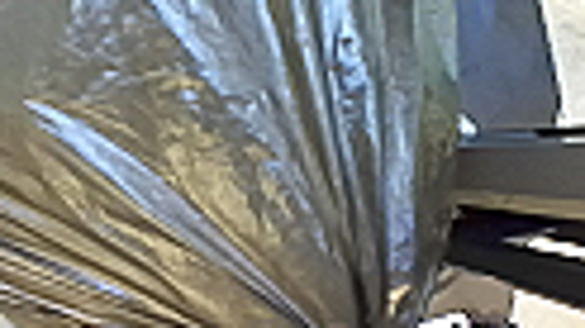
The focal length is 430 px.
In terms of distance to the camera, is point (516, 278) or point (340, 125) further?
point (516, 278)

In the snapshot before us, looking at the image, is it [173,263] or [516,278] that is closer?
[173,263]

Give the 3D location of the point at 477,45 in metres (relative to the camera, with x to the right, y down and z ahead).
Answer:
(0.227, -0.146, 0.546)

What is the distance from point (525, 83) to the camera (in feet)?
1.87

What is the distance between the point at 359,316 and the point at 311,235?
0.089ft

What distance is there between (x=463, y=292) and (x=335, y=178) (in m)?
0.43

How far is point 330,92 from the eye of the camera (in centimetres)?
13.3

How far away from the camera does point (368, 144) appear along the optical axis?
0.13 m

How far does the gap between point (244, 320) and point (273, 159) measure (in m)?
0.05

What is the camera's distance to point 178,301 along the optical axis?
12.7 cm

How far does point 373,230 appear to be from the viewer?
13.0cm

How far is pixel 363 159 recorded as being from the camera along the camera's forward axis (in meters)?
0.13

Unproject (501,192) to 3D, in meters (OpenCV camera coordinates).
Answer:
(0.089, 0.012, 0.189)

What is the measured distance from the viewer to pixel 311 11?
13.5 cm

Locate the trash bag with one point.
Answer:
(221,168)

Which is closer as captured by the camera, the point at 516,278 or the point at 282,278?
the point at 282,278

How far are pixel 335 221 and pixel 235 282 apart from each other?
35mm

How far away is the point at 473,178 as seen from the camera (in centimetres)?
19.6
